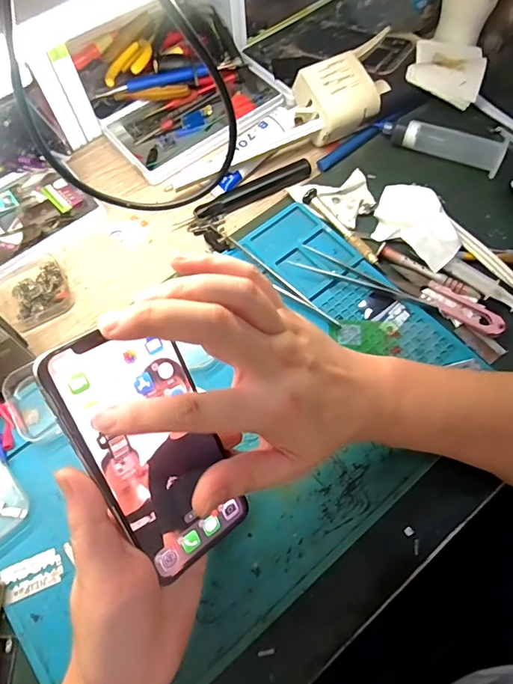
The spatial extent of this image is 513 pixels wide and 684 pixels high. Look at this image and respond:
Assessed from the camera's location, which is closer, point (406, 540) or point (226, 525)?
point (226, 525)

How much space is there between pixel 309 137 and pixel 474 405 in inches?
13.09

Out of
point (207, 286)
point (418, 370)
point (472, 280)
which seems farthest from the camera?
point (472, 280)

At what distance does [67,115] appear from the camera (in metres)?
0.451

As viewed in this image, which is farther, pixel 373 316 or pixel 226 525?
pixel 373 316

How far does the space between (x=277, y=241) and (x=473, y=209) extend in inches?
7.60

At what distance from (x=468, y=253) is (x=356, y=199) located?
0.370 feet

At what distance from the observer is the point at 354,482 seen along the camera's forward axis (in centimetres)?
33.0

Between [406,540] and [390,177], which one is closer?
[406,540]

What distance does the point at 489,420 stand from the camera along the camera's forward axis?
28.1 centimetres

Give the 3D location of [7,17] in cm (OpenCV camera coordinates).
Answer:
(-9.9, -13.0, 18.1)

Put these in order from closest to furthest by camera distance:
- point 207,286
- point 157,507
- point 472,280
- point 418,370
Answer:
point 207,286
point 157,507
point 418,370
point 472,280

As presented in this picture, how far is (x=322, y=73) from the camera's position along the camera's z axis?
0.437 meters

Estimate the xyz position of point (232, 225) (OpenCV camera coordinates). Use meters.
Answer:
(-0.023, -0.112, 0.437)

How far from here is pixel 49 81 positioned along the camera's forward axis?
16.39 inches

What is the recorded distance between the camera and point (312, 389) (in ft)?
0.792

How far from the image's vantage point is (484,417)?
28.1 centimetres

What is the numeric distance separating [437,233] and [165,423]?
0.304 m

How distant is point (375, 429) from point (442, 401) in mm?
47

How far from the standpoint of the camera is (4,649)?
0.295 m

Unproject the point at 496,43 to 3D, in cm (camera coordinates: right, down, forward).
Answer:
(27.0, -33.5, 50.9)

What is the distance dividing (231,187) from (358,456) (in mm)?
282

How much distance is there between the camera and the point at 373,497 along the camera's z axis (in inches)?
12.75
